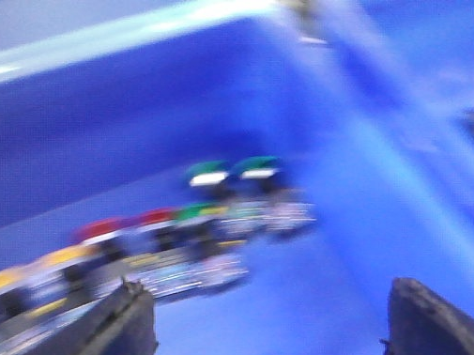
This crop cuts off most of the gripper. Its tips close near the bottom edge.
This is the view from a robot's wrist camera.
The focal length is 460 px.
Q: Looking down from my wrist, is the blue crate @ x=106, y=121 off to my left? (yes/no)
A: Yes
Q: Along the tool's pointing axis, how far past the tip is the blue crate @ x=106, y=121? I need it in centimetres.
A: 26.4cm
